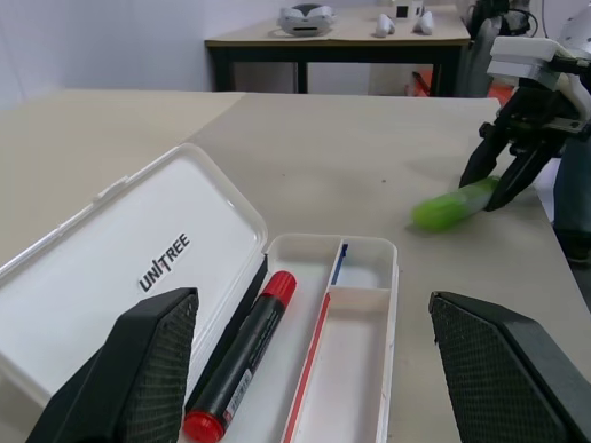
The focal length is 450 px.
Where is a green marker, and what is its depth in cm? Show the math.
Location: (443, 211)
Edges: (452, 191), (463, 219)
Size in pixels = √((463 − 452)² + (219 − 191)²) = 30 px
Physical size ≈ 2.4 cm
Depth = focal length × physical size ÷ size in pixels = 450 × 2.4 ÷ 30 = 36.0 cm
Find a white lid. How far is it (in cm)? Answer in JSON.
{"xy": [45, 311], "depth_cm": 16.8}
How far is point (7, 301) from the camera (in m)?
0.158
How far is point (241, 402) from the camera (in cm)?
21.4
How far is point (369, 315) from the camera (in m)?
0.261
